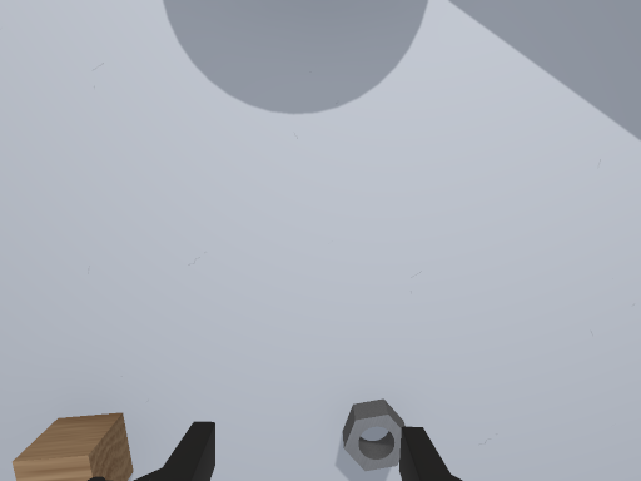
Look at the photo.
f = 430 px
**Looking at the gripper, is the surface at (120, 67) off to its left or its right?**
Left.

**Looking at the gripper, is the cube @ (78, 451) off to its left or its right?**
Left.

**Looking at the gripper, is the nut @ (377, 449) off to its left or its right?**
Right.

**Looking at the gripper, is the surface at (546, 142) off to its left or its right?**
Right.

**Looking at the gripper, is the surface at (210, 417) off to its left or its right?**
Left.

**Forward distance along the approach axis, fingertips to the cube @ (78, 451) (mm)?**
42 mm.

